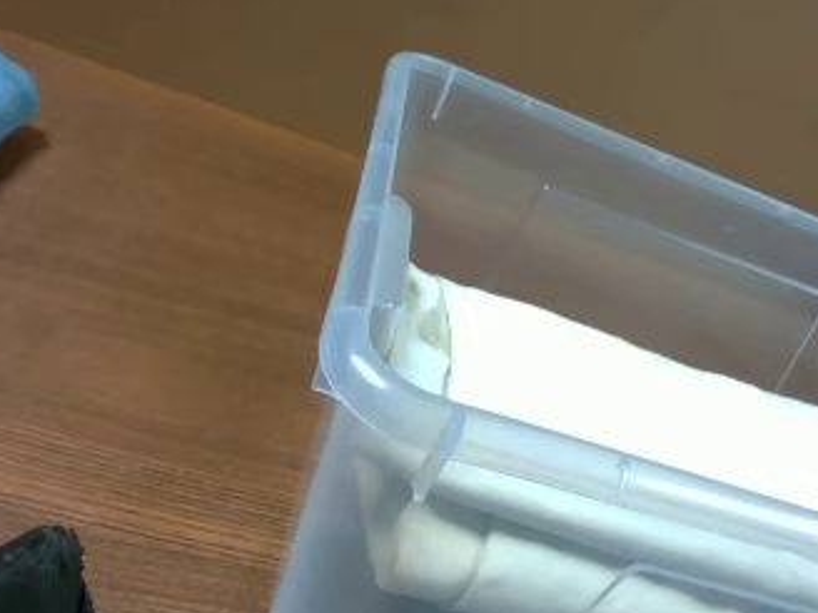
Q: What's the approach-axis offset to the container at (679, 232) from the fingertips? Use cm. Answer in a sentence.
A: For the fingertips to be even with the container at (679, 232), the arm must advance 34.7 cm.
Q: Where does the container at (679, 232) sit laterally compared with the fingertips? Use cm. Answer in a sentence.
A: Relative to the jaws, the side-to-side position of the container at (679, 232) is 11.0 cm to the right.
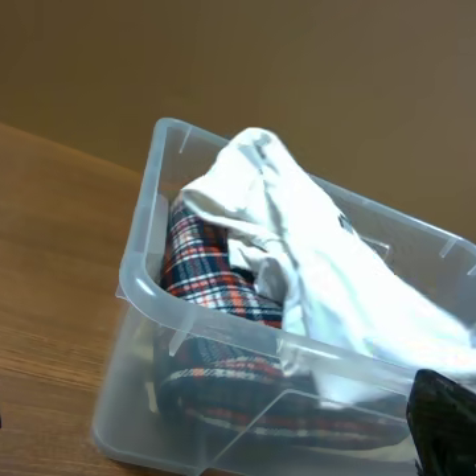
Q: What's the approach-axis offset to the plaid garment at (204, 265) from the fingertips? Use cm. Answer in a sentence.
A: For the fingertips to be even with the plaid garment at (204, 265), the arm must advance 19.1 cm.
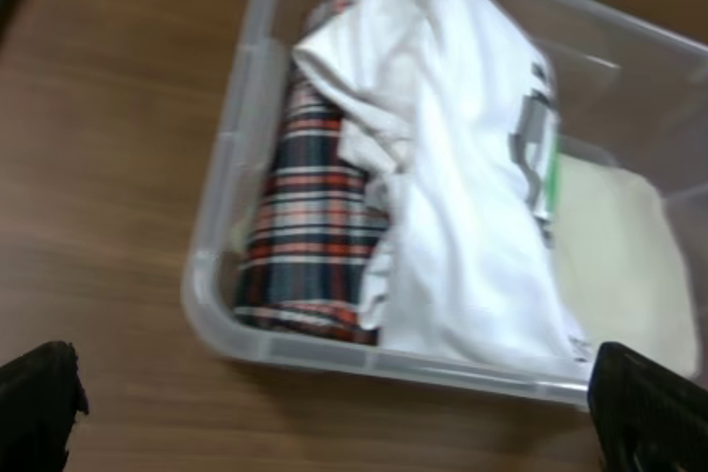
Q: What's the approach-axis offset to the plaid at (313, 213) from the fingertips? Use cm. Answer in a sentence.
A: For the fingertips to be even with the plaid at (313, 213), the arm must advance 17.0 cm.
